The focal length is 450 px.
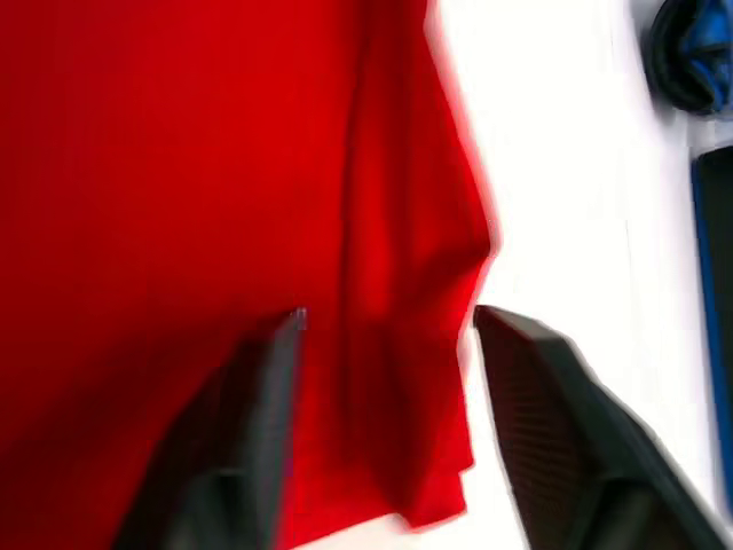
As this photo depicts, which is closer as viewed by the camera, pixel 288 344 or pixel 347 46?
pixel 288 344

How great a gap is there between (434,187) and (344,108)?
0.032 m

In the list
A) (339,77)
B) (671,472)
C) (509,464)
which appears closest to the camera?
(671,472)

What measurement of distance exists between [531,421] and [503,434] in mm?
14

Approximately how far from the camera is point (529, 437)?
74 millimetres

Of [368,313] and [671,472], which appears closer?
[671,472]

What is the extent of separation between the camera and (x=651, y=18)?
0.351m

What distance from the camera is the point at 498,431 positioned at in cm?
8.8

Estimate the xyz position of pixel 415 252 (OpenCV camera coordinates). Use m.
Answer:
(0.013, -0.005, 0.117)

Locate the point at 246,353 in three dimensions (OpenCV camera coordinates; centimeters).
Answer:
(-2.0, 1.3, 7.3)

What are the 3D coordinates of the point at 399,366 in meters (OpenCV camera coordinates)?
(0.008, 0.023, 0.108)

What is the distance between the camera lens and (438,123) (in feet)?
0.398

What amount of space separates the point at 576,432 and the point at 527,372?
0.044ft

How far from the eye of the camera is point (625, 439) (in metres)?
0.061

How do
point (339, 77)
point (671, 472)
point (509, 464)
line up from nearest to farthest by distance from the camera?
point (671, 472), point (509, 464), point (339, 77)

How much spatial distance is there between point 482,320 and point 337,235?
0.136 ft

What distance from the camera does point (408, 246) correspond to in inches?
4.62

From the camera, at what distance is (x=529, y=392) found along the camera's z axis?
0.073m

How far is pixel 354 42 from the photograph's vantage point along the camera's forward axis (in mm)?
121

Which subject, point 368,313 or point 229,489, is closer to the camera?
point 229,489

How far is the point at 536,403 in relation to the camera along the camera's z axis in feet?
0.233

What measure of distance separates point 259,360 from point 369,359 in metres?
0.042

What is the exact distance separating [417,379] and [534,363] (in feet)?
0.121
